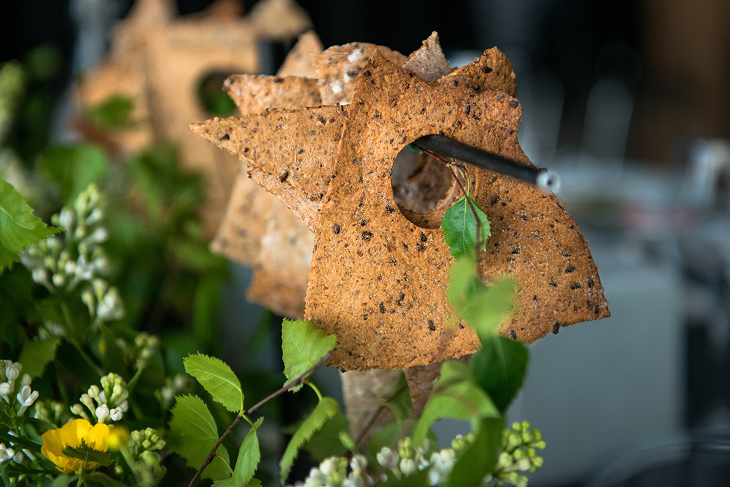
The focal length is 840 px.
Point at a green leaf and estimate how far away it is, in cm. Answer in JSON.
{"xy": [454, 400], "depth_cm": 27.2}
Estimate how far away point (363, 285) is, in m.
0.324
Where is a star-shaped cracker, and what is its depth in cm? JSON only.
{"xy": [407, 244], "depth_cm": 32.7}
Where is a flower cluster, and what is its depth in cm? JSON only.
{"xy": [77, 258], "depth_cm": 47.0}
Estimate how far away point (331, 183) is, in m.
0.324
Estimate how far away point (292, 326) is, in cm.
32.2
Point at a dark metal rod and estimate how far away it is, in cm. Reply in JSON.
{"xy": [487, 160], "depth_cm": 29.6}
